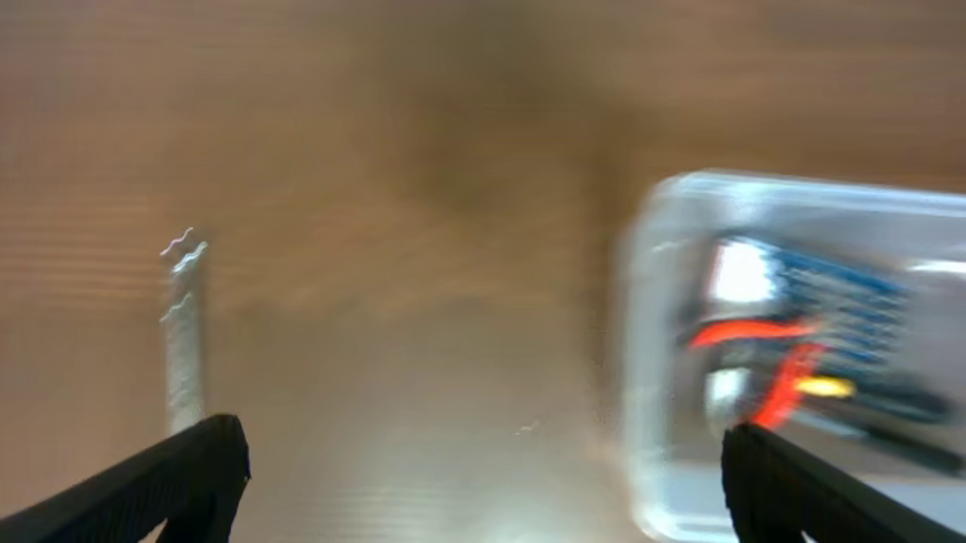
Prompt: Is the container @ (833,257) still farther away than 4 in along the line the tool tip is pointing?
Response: yes

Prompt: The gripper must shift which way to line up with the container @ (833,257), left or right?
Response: For the container @ (833,257), it's right.

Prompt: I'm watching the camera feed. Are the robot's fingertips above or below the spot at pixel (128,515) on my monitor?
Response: The robot's fingertips appear above the spot at pixel (128,515) in the image.

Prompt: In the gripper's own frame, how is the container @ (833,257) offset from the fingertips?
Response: You'd move 9.9 in to the right, 2.8 in down and 9.8 in forward.

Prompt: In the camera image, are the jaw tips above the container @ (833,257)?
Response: No.

